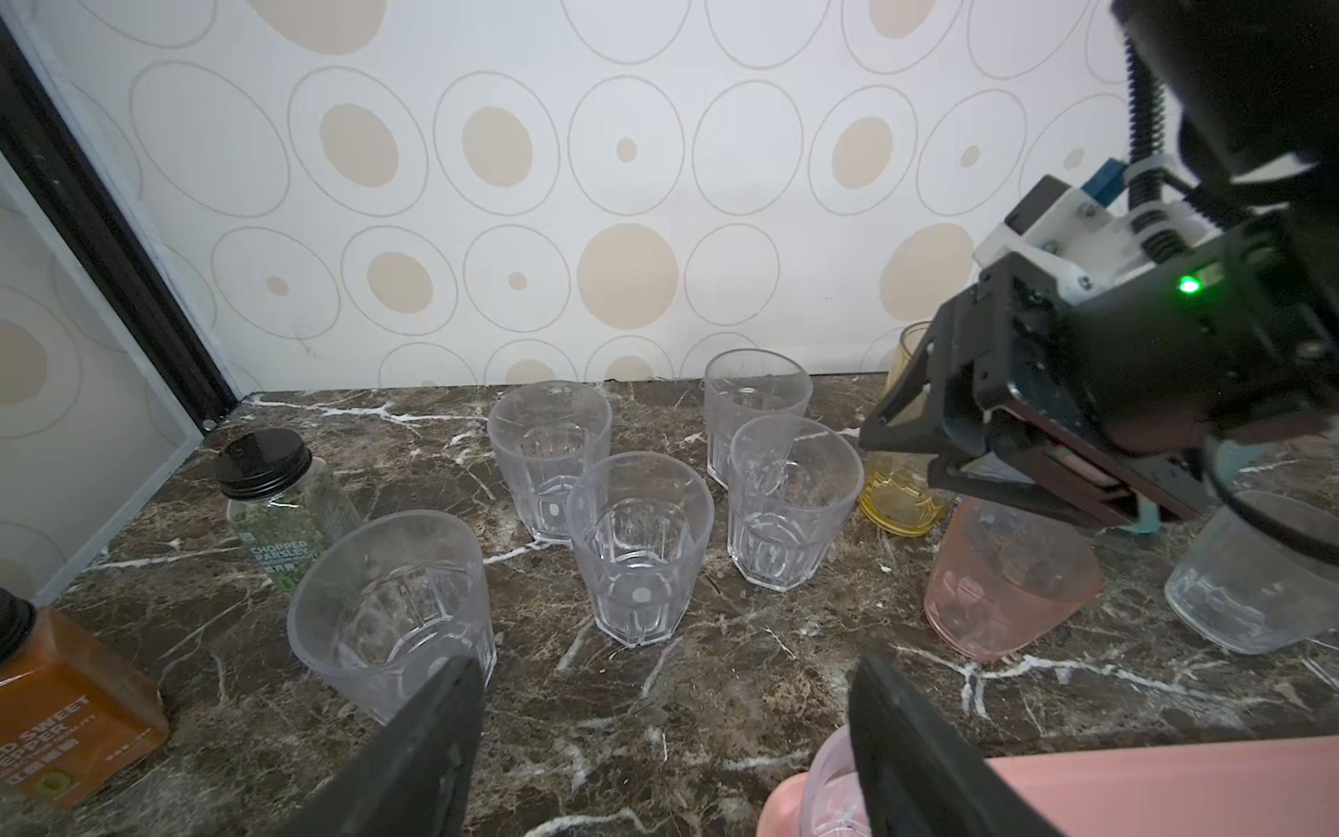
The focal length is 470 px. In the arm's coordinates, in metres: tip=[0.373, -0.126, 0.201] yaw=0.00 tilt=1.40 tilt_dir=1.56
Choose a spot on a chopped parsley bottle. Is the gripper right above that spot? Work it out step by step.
Chopped parsley bottle: pixel (290, 513)
Spot straight below the gripper: below the picture
Error right in the picture ~ -0.207 m
Error up in the picture ~ 0.144 m
Picture right, in the arm's axes = (cos(yaw), sin(yaw)) = (cos(0.00), sin(0.00)) = (1.000, 0.000)
Picture up, in the arm's axes = (-sin(yaw), cos(yaw)) = (0.000, 1.000)
Move = error right * picture right + error up * picture up = -0.207 * (1.000, 0.000) + 0.144 * (0.000, 1.000) = (-0.207, 0.144) m
Target = tip + move = (0.373, -0.126) + (-0.207, 0.144) = (0.166, 0.018) m
Length of the move = sqrt((-0.207)**2 + 0.144**2) = 0.252 m
Lined up (within 0.02 m)? 0.252 >= 0.02, so no
